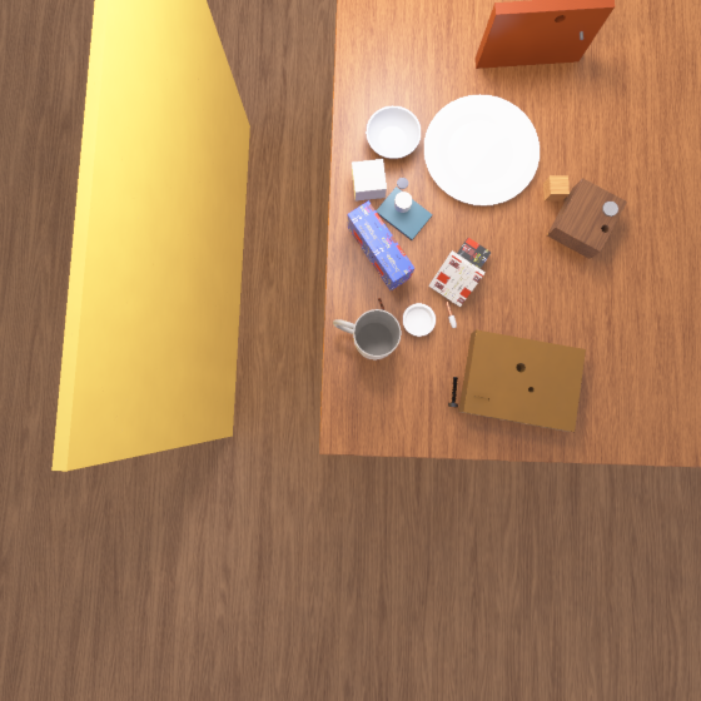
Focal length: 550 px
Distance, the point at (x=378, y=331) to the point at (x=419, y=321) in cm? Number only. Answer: 8
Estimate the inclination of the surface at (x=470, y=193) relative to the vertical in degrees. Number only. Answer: 78
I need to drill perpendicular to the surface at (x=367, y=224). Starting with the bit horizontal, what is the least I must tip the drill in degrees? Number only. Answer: 90
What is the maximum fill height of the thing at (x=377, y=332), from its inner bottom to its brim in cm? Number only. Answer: 11
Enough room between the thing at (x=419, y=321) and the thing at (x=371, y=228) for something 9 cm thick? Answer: nope
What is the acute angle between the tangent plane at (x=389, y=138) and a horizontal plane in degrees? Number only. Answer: 0
